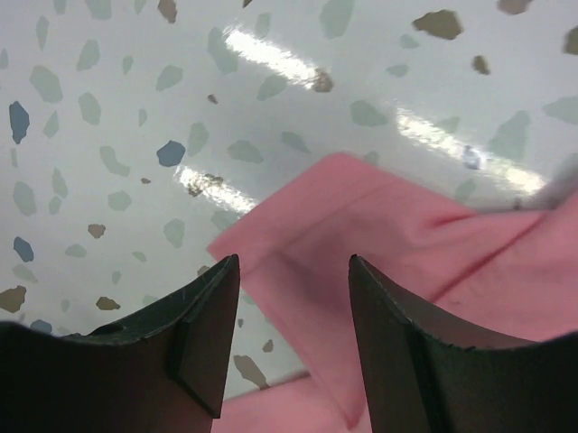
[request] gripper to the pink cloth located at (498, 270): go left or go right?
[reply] It's right for the pink cloth located at (498, 270).
